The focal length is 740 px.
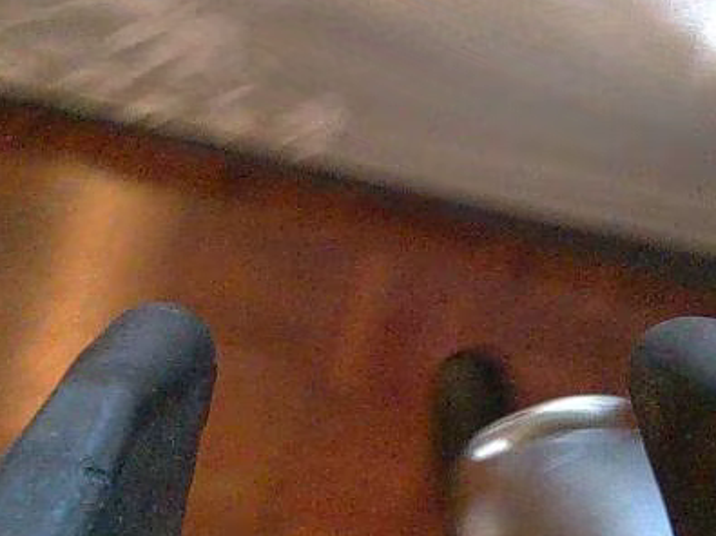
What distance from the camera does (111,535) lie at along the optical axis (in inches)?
2.47

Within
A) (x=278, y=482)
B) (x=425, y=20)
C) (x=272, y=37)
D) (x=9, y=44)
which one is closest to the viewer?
(x=425, y=20)

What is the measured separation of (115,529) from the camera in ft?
0.208

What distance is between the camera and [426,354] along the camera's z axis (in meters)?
0.659

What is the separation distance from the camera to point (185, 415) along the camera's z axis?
87 millimetres

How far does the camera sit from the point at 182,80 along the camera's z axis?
14.24 inches

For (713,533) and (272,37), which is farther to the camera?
(272,37)

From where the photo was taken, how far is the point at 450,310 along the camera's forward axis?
661 millimetres

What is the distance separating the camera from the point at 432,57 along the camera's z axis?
298 millimetres

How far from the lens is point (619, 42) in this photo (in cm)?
27.0

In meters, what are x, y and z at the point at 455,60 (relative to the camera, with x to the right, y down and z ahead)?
(0.039, -0.083, 0.296)

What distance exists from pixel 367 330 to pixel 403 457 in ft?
0.395

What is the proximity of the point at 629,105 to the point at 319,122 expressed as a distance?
0.149m

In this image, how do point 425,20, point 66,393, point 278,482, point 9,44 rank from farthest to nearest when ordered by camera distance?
point 278,482 > point 9,44 > point 425,20 > point 66,393

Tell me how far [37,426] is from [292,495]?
0.617 metres

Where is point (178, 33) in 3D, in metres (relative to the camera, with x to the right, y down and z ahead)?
(-0.080, -0.104, 0.327)

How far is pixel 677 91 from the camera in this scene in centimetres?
27.9

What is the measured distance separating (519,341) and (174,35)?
43.4 cm

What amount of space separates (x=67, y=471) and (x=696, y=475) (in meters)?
0.069

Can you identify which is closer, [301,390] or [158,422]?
[158,422]

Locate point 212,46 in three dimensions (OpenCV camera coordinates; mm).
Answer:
(-65, -99, 329)

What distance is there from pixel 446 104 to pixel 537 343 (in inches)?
14.98
